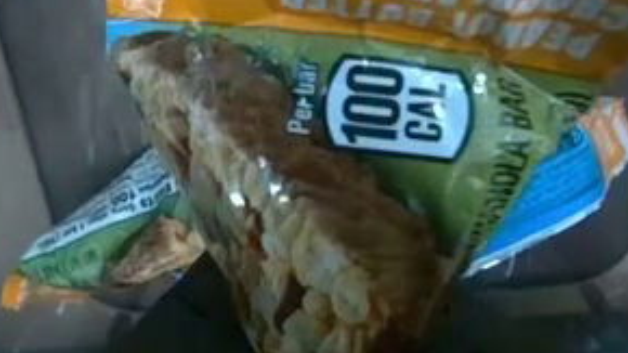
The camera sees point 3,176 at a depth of 0.209 meters.
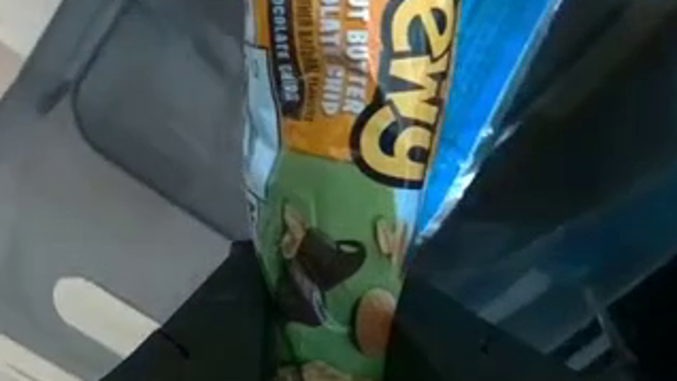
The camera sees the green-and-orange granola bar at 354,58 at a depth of 0.075 meters.
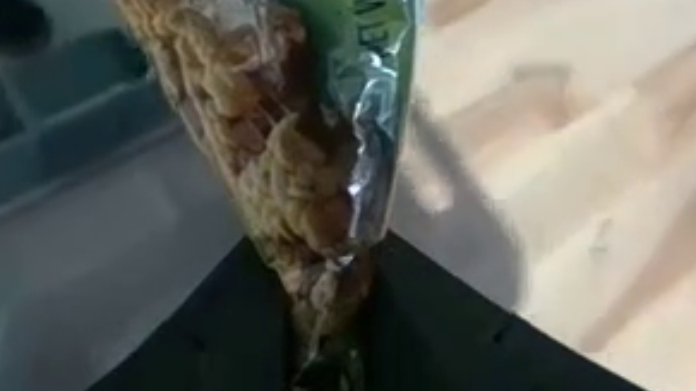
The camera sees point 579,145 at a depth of 0.400 meters.
